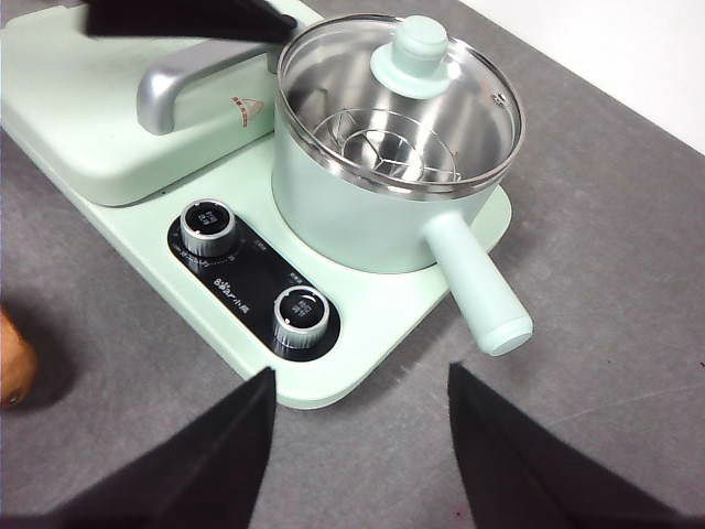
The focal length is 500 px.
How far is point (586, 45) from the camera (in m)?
0.62
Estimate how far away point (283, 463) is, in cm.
31.5
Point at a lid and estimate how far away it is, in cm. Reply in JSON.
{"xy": [438, 127], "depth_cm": 35.2}
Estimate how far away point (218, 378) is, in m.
0.34
